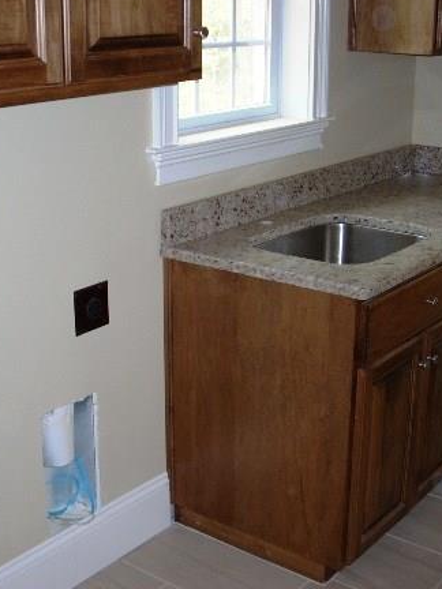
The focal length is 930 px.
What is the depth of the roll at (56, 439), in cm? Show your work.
Endpoints: (58, 407), (59, 467)
Physical size: about 16.1 cm
Size in the image = sqrt((59 - 58)^2 + (467 - 407)^2) = 60 px
Distance from the camera = focal length * physical size / size in the image = 930 * 16.1 / 60 = 249.6 cm
